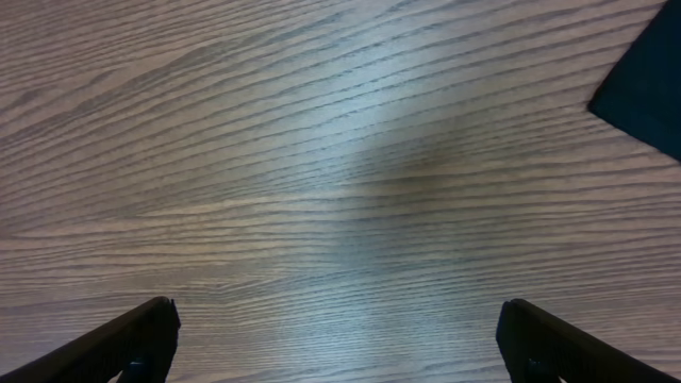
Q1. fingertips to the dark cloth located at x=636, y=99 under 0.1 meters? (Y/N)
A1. N

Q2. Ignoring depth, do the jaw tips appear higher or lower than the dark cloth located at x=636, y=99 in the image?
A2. lower

